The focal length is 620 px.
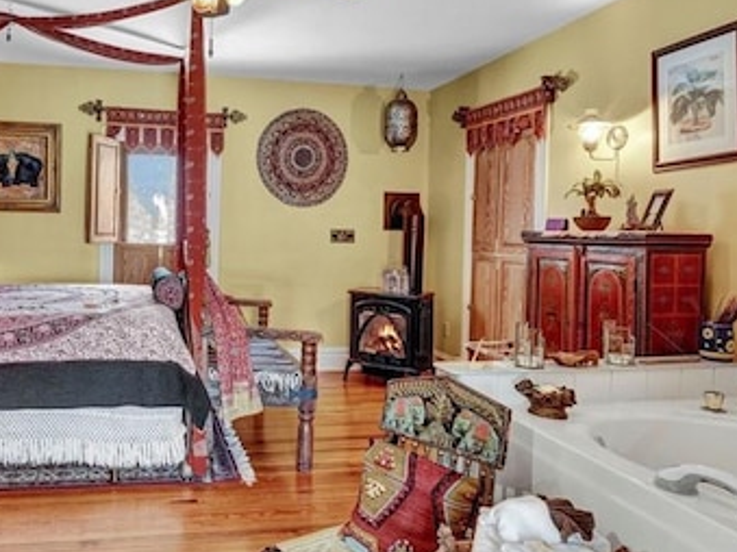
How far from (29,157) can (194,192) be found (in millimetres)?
2598

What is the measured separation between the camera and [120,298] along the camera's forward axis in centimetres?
338

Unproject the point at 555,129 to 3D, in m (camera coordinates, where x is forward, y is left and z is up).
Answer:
(4.15, -1.16, 0.95)

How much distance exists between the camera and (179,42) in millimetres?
4161

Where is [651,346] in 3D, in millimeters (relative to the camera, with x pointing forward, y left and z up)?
(2936, -1176, -287)

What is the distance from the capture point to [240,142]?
17.0 ft

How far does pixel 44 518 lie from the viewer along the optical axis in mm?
2498

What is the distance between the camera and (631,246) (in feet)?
9.54

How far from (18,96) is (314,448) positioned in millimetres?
3633

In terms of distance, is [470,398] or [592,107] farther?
[592,107]

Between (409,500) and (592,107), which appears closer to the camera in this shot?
(409,500)

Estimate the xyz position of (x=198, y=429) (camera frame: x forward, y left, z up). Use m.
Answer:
(2.96, 0.83, -0.74)

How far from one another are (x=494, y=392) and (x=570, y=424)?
0.31 m

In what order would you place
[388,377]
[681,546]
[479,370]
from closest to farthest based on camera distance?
[681,546] < [479,370] < [388,377]

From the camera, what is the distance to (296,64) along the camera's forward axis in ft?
15.6

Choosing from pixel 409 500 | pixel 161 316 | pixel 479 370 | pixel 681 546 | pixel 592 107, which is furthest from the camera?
pixel 592 107

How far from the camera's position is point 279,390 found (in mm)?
3237

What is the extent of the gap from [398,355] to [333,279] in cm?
99

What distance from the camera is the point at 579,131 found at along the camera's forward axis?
387 cm

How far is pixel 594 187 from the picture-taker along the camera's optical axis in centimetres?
349

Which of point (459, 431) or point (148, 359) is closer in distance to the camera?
point (459, 431)

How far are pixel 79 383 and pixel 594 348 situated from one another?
2.37 m

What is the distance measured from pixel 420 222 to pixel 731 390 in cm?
293
